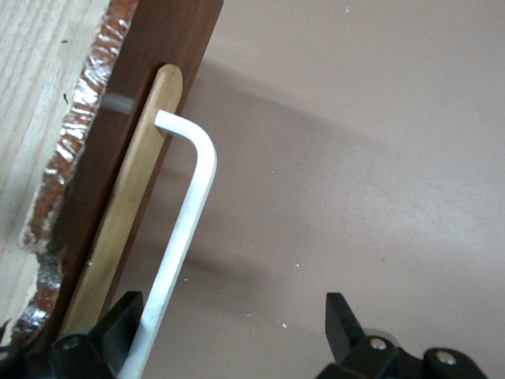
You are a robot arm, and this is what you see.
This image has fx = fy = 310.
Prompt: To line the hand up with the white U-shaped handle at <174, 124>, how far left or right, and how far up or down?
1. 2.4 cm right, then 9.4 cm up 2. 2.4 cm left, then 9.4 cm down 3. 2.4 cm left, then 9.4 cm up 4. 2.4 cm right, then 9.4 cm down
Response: 3.

